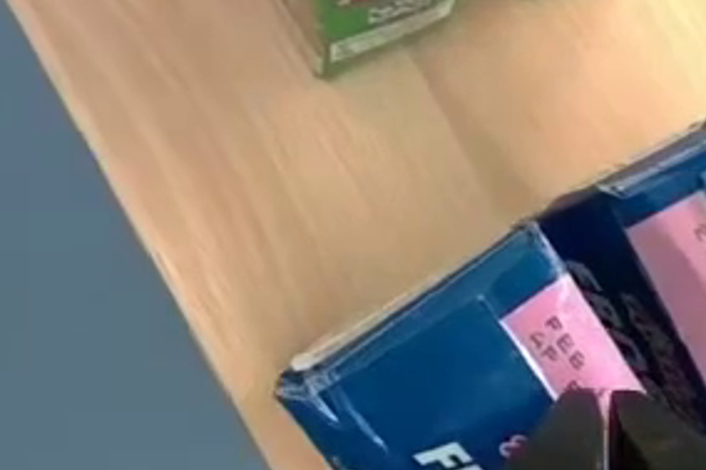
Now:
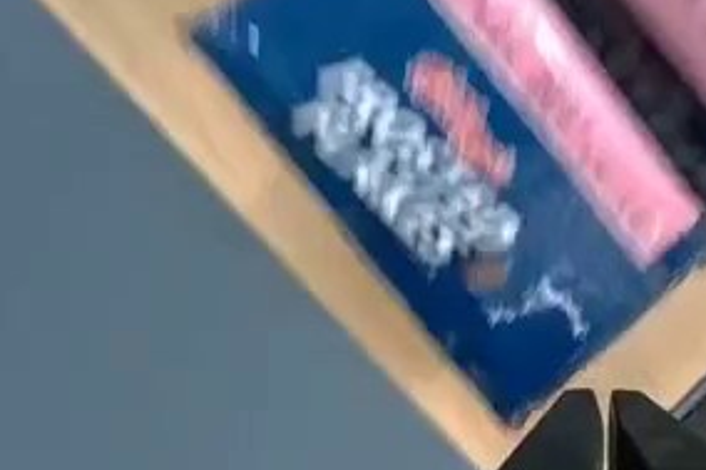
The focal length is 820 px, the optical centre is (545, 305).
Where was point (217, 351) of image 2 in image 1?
[131, 466]
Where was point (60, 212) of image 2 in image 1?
[3, 288]
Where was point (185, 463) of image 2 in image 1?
out of view
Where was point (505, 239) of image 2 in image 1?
out of view
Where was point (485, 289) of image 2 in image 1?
out of view
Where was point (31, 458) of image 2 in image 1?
out of view
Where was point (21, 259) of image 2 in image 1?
out of view
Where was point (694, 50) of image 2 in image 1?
out of view
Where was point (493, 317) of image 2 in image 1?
out of view
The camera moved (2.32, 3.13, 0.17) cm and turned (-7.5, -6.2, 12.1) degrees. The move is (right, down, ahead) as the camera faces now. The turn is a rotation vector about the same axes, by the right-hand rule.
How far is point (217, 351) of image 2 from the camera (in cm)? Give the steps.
In image 1: (131, 466)
Lens distortion: small
Without the rotation = (131, 466) rotated by (7.5, 6.2, -12.1) degrees = (273, 421)
Disparity in y = 421 − 351 = 70 px
Pixels from centre = 421 − 305 = 116 px
Depth = (focal length × move down − pixels from centre × move ahead) ÷ disparity = (820 × 3.13 − 116 × 0.17) ÷ 70 = (2566.6 − 19.72) ÷ 70 = 2546.88 ÷ 70 = 36.4 cm
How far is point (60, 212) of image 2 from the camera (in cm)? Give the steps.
In image 1: (3, 288)
Lens distortion: too large to triangulate
Depth ≈ 34.9 cm
